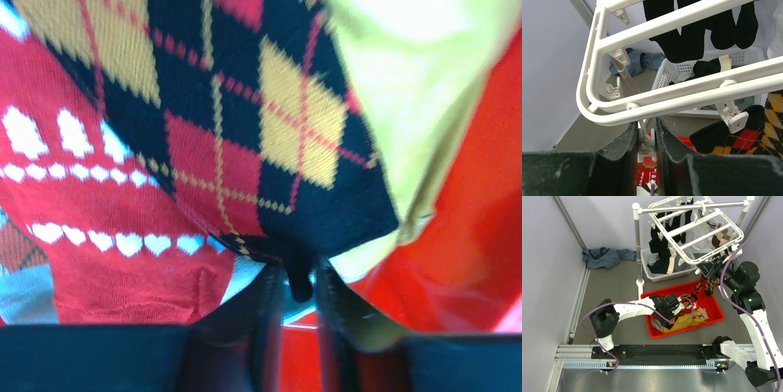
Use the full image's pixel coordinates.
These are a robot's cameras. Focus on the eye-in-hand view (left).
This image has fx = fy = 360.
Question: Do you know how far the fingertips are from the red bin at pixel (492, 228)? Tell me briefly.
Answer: The distance from the fingertips to the red bin at pixel (492, 228) is 0.077 m.

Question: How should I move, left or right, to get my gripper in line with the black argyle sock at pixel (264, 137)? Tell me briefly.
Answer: Measured against the claw, the black argyle sock at pixel (264, 137) lies left.

